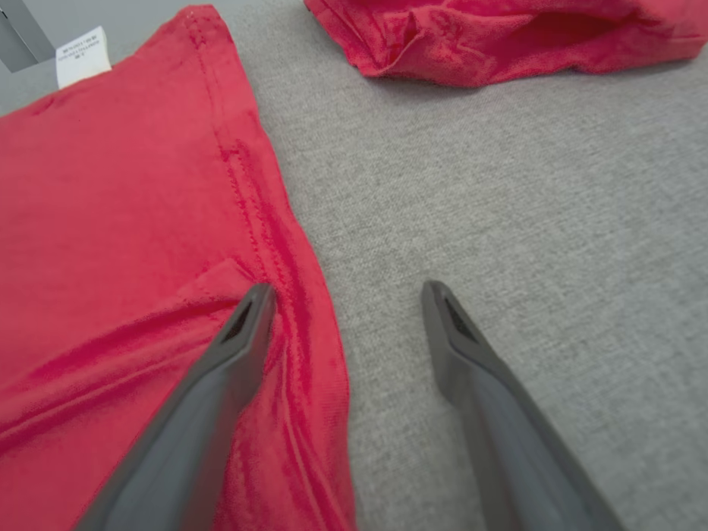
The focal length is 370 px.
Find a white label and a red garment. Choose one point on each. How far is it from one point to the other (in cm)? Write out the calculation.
White label: pixel (82, 61), depth ≈ 17.8 cm
Red garment: pixel (470, 38), depth ≈ 13.0 cm
Gap across the image ≈ 17.2 cm
Depth gap = 17.8 − 13.0 = 4.8 cm
Straight-line distance = √(gap across the image² + depth gap²) = √(17.2² + 4.8²) = 17.9 cm
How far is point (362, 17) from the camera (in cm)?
16.2
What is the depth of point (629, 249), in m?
0.100
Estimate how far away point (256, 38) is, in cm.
20.4
